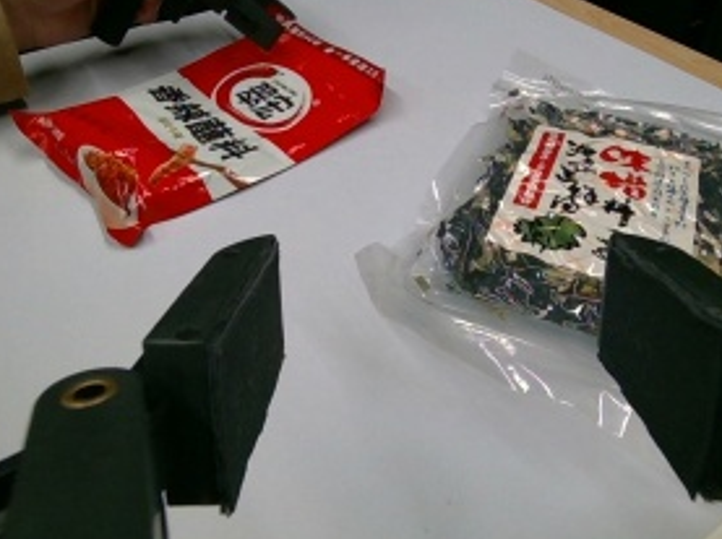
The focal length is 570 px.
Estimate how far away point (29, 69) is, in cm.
45.4
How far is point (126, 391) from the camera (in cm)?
6.3
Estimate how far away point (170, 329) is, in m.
0.07
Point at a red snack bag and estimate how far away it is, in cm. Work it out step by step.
Pixel: (160, 147)
Endpoints: (72, 179), (384, 77)
Size in the image = √((384 − 72)² + (179 − 77)²) = 328 px
Physical size ≈ 21.2 cm
Distance = focal length × physical size ÷ size in the image = 570 × 21.2 ÷ 328 = 36.8 cm
